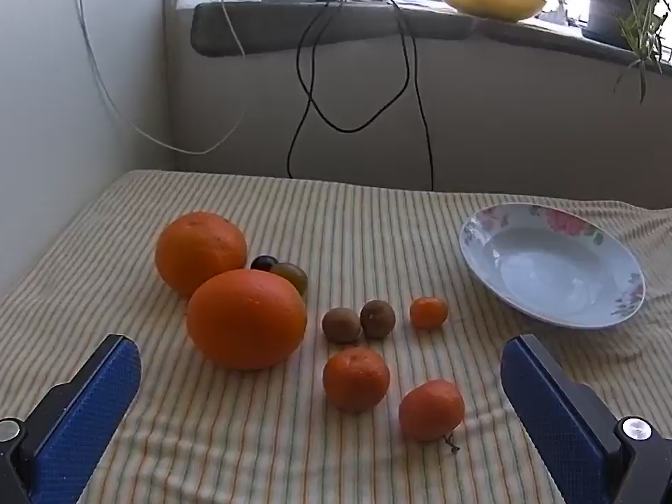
Operator: From which side of the photo should a sideways-moving cover start so that the tangerine at (354, 378) stays visible longer than the large orange at (245, 317), right or left?
Robot: Left.
Operator: In image pixels, stepping by dx = x of the large orange at (245, 317) minus x of the tangerine at (354, 378) moves you which way, left or right?
Robot: Left.
Operator: If only the right half of the picture were kept, would the plate at (545, 261) be cropped out?
Robot: No.
Operator: Suppose the plate at (545, 261) moved straight down the image without any sideways drift. Would it end up in the left half of the frame?
Robot: No.
